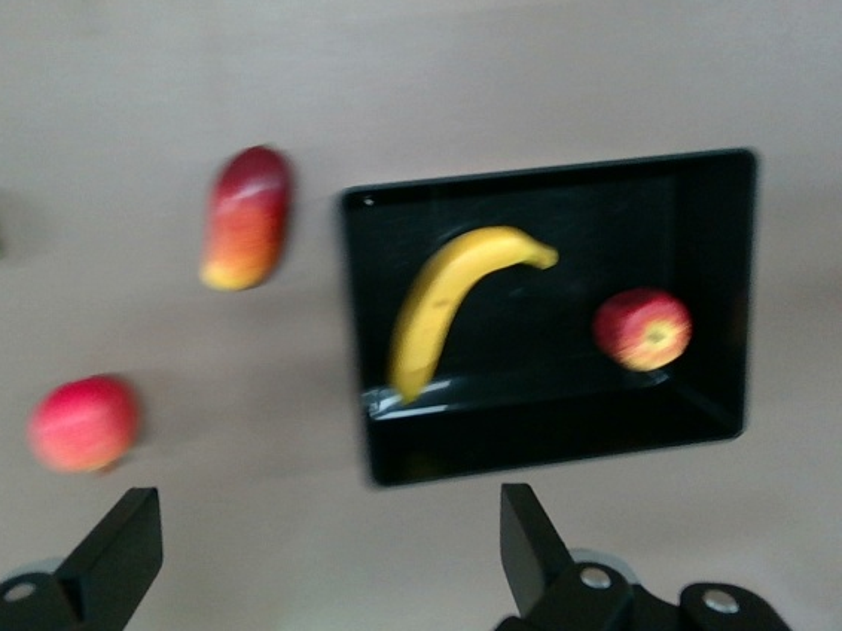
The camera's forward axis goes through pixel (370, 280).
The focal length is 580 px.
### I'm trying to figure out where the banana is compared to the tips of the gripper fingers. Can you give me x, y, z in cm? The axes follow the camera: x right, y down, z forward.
(10.9, -8.7, 32.7)

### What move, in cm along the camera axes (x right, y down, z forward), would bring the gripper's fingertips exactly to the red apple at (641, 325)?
(24.0, -2.4, 32.2)

